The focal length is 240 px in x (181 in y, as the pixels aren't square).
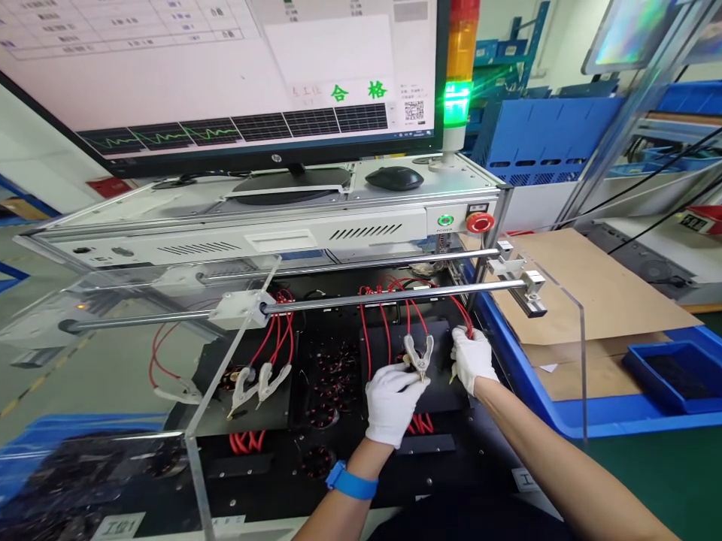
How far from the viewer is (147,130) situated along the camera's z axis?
15.12 inches

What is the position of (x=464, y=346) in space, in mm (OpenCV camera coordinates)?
(163, 158, 345)

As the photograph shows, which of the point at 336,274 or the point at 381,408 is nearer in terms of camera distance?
the point at 381,408

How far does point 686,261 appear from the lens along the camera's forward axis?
46.0 centimetres

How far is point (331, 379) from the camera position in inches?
19.25

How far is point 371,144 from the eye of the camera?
1.206ft

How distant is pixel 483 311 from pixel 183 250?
0.597 metres

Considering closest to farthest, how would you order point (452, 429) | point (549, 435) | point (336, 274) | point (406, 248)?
point (549, 435) → point (452, 429) → point (336, 274) → point (406, 248)

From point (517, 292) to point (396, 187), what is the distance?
0.892 feet

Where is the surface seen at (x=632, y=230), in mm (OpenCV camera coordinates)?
(857, -172, 614)

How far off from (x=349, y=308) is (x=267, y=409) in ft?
1.056

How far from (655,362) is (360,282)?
746mm

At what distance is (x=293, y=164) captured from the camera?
45.3cm

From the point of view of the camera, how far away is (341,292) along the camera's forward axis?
0.774m

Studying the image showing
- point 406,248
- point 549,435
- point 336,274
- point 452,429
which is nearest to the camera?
point 549,435

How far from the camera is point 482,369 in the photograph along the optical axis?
31.1 cm

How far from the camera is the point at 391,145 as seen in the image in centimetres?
36.1

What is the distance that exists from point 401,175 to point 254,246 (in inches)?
10.09

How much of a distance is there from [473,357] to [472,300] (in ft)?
0.853

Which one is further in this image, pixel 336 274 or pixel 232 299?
pixel 336 274

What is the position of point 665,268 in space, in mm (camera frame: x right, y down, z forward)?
(796, -8, 491)

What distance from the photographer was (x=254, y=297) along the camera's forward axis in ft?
1.087

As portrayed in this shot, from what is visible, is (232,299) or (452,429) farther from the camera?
(452,429)
